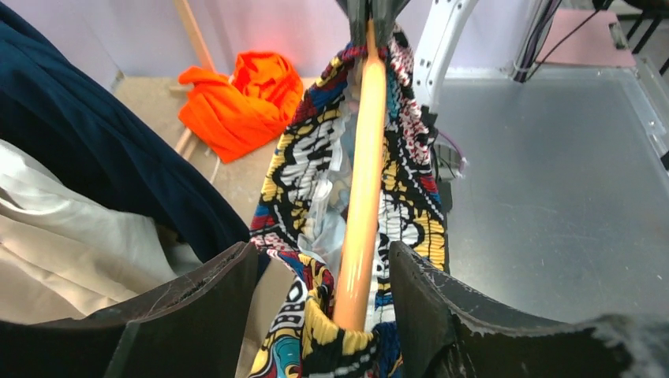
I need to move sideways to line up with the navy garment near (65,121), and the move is 223mm left.
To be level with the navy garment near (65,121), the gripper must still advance 153mm.
